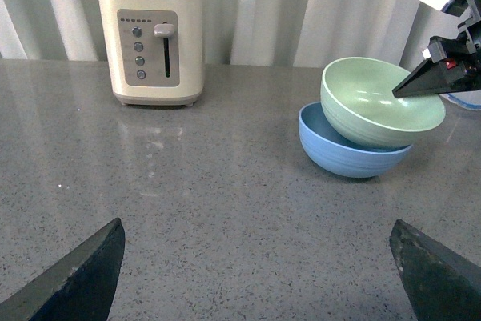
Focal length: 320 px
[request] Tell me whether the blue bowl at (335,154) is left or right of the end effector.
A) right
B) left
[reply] A) right
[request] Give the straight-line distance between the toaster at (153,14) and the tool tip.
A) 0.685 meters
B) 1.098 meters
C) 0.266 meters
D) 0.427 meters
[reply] D) 0.427 meters
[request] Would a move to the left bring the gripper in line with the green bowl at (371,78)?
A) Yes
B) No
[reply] B) No
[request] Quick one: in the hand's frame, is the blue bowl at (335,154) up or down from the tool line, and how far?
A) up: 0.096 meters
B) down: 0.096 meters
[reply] B) down: 0.096 meters
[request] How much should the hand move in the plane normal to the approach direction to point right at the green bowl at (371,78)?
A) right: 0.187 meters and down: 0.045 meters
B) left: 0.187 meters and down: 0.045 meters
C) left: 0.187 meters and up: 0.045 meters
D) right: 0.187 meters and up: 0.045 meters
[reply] A) right: 0.187 meters and down: 0.045 meters
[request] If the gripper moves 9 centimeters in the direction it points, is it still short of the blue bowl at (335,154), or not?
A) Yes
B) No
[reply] A) Yes
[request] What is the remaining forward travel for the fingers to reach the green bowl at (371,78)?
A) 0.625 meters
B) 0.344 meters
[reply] B) 0.344 meters
